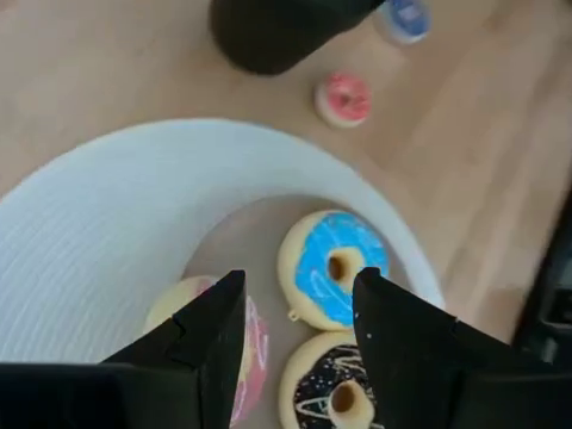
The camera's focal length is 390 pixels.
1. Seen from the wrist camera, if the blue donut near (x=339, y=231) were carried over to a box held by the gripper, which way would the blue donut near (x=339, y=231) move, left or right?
Left.
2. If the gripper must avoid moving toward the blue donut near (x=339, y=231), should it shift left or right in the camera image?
Left.
